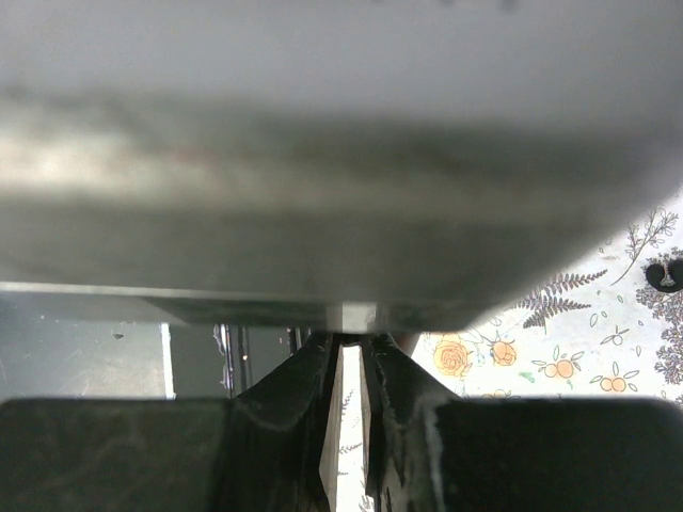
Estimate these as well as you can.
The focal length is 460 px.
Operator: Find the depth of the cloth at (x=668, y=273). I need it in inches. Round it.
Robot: 12 inches.
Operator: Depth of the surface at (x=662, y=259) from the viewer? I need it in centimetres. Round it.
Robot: 32 centimetres.
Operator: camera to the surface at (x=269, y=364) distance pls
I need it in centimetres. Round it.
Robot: 40 centimetres.
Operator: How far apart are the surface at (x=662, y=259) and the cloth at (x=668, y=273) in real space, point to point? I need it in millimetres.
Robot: 11 millimetres.
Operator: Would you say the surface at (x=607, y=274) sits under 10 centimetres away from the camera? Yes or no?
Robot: No.
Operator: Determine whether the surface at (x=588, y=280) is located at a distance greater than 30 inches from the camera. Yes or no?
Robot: No.
